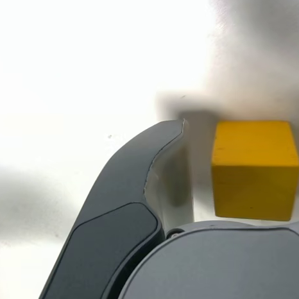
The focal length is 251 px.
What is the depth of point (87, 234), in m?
0.068
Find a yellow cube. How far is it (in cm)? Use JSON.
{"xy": [256, 168], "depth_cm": 11.3}
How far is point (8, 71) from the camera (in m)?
0.160
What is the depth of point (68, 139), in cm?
18.5
